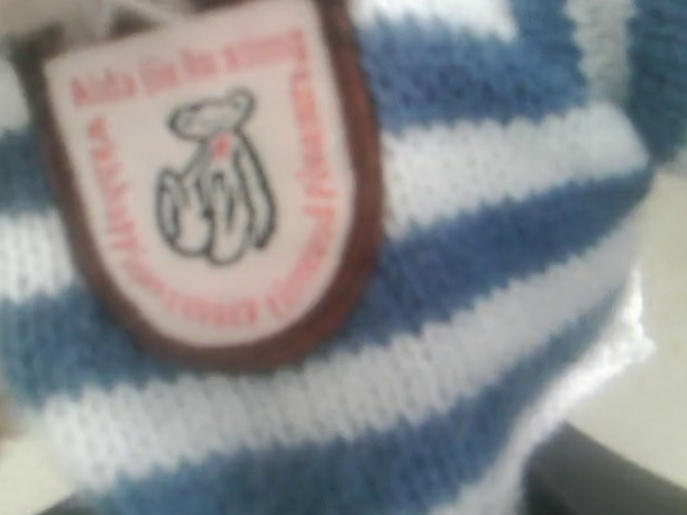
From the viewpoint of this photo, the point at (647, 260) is 225 millimeters away.
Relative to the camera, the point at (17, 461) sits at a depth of 215 millimeters.
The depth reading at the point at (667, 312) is 229 millimeters.
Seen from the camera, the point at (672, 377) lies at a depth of 234 millimeters.
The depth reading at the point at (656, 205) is 220 millimeters.
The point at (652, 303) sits 229 millimeters from the camera.
